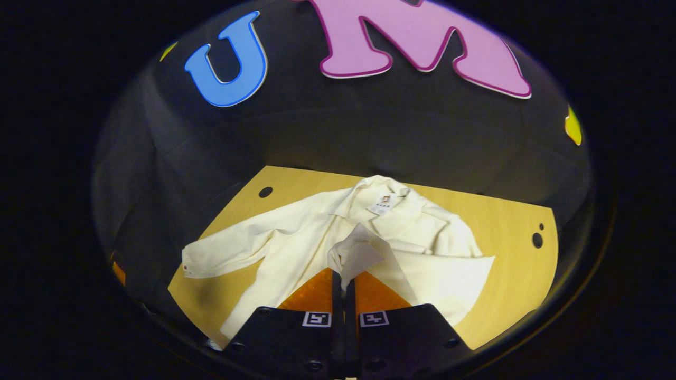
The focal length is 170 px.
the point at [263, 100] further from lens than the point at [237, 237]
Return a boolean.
false
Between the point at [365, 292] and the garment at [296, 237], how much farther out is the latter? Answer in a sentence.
The garment at [296, 237] is 27.5 centimeters farther back.
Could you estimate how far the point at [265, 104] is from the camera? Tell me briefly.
Depth: 32.3 centimeters.
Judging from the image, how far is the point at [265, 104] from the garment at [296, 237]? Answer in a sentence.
That's roughly 36.8 centimeters.
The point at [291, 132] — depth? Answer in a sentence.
I'd estimate 39.7 centimeters.
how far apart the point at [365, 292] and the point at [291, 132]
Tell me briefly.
Just about 42.2 centimeters.
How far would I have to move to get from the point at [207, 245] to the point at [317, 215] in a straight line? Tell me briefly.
About 35.8 centimeters, straight-line.
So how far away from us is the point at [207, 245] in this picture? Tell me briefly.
36.3 centimeters or so.
